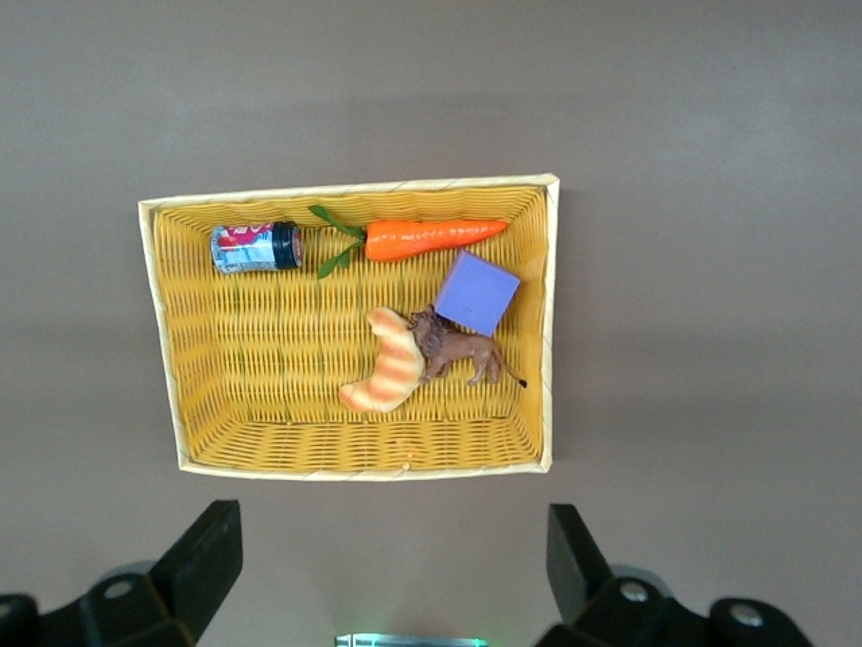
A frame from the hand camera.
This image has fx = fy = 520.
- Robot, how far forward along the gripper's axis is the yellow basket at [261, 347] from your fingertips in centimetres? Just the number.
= 40.7
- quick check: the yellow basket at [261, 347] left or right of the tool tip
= left
